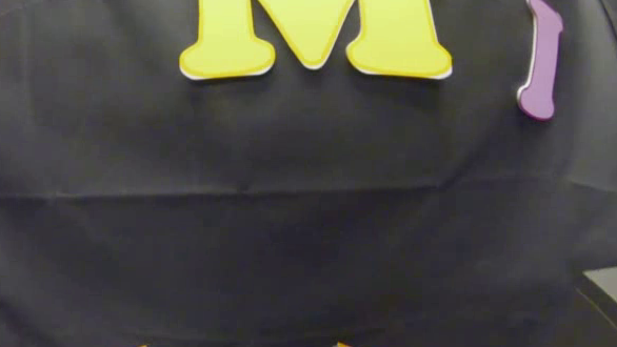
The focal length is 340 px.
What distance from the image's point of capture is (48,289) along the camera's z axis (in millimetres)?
365

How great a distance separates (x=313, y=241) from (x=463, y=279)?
0.849ft

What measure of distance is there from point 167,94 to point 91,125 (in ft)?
0.349

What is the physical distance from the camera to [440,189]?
17.25 inches

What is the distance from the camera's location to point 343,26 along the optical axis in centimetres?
37.2

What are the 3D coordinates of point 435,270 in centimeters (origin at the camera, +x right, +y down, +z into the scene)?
(19.1, 15.3, 45.2)

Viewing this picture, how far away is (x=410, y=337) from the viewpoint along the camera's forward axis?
45.5 cm

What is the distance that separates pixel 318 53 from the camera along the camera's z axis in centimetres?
37.4

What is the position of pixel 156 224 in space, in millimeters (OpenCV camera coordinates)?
(-185, 69, 381)

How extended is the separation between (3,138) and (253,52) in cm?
35.8

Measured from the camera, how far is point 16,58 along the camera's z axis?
0.301m

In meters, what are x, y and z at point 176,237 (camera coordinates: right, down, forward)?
(-0.161, 0.088, 0.387)

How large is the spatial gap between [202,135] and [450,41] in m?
0.360

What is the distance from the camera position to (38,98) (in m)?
0.323

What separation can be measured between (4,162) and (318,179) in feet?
1.406

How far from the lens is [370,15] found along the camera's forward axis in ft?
1.223

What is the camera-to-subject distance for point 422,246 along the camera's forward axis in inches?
17.45

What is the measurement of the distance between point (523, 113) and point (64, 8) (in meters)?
0.669
